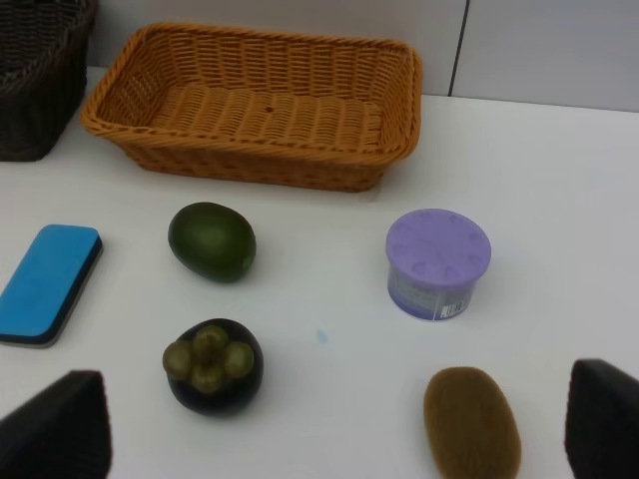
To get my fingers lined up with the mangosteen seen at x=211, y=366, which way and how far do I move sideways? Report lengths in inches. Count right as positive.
-2.5

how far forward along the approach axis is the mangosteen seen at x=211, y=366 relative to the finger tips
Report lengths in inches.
8.6

